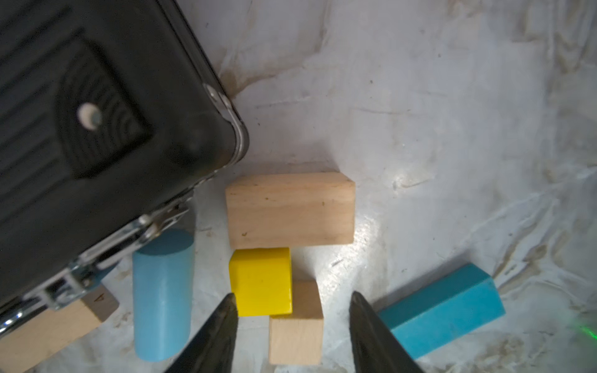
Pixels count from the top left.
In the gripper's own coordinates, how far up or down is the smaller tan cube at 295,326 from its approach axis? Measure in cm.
2.4 cm down
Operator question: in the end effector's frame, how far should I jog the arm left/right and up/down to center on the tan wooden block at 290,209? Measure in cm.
0.2 cm to the left and 3.5 cm up
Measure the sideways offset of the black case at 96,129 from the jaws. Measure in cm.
5.4 cm to the left
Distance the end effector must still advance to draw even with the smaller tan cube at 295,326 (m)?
~0.005 m
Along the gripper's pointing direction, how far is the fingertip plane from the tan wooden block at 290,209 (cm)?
~2.0 cm
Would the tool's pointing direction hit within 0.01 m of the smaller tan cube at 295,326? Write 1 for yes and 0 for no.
0
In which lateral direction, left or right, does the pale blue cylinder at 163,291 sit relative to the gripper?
Left
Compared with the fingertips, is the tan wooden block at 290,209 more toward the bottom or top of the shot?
Top
